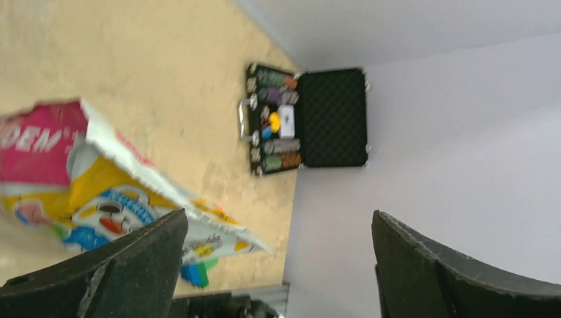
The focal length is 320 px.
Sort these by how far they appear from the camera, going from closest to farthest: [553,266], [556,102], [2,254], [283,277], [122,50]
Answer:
1. [2,254]
2. [122,50]
3. [553,266]
4. [556,102]
5. [283,277]

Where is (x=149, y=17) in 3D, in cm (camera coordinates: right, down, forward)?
(-24.8, -26.9, 61.2)

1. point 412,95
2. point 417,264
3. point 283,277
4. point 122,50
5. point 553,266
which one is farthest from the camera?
point 283,277

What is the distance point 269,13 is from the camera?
86.1cm

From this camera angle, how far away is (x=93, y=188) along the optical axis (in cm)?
31.7

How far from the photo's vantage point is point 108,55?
1.795 ft

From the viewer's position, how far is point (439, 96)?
0.897 m

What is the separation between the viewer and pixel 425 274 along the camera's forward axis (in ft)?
0.284

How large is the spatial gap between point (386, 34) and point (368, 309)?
2.545 feet

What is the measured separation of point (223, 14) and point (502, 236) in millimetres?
874

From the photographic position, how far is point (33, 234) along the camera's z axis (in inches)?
18.01

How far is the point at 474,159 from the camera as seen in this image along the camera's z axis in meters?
0.810

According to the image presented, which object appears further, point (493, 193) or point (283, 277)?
point (283, 277)

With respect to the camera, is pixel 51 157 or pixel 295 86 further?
pixel 295 86

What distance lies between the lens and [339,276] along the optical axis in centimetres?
92.0

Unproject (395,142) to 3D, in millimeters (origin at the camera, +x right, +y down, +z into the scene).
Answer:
(348, -49, 931)

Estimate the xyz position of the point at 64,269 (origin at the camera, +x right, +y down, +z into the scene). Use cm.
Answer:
(-5.6, 2.9, 8.3)

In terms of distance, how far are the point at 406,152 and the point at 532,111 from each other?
326 mm

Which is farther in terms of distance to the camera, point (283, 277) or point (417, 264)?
point (283, 277)

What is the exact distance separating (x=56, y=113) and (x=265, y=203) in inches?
24.53

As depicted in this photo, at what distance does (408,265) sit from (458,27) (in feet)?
3.018

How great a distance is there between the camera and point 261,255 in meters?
0.893

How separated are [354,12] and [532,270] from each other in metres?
0.761
